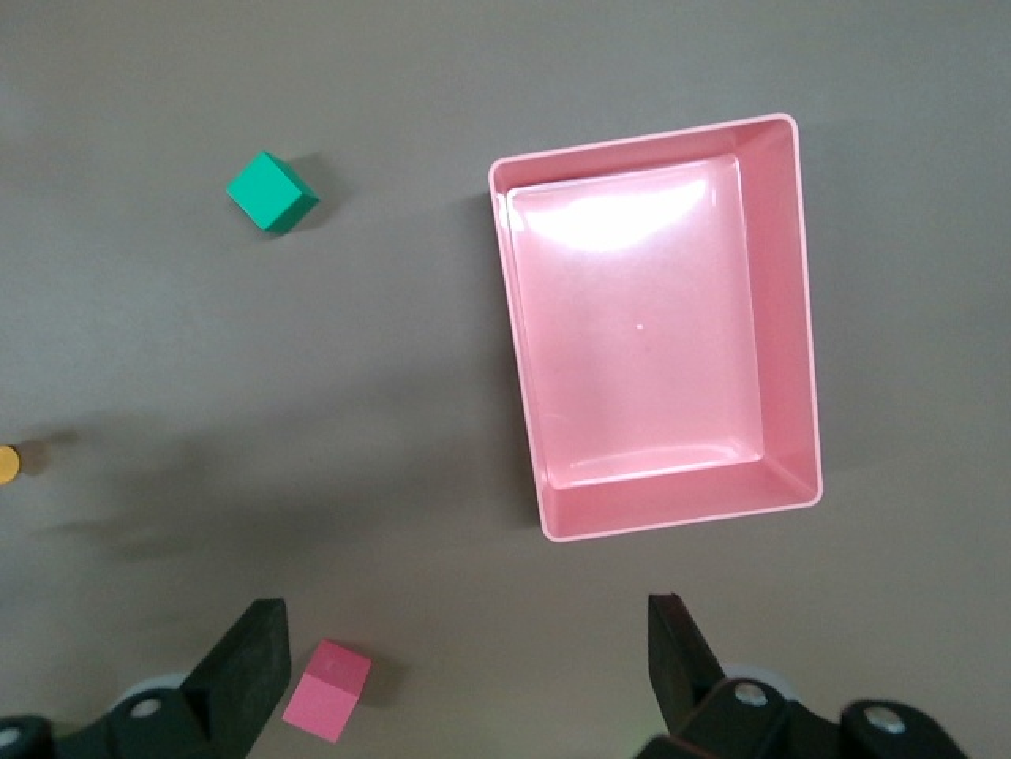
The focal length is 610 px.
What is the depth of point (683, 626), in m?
0.129
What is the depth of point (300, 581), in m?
0.648
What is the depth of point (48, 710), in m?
0.682
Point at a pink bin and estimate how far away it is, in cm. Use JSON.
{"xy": [654, 256], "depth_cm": 58.0}
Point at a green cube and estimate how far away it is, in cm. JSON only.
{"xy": [269, 190], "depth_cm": 52.9}
